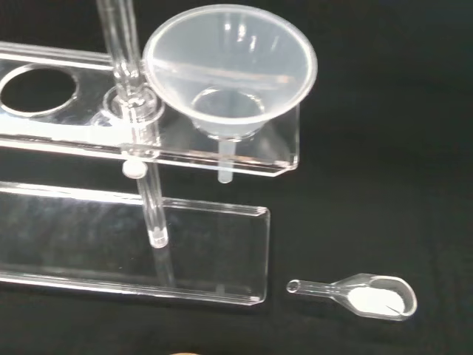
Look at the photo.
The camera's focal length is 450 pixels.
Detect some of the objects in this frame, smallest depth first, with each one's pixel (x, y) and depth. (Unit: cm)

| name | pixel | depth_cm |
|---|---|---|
| clear glass tube | [117, 16] | 22.5 |
| clear glass weighing scoop | [232, 70] | 27.1 |
| white powder | [366, 299] | 38.6 |
| clear glass weighing scoop | [366, 295] | 38.7 |

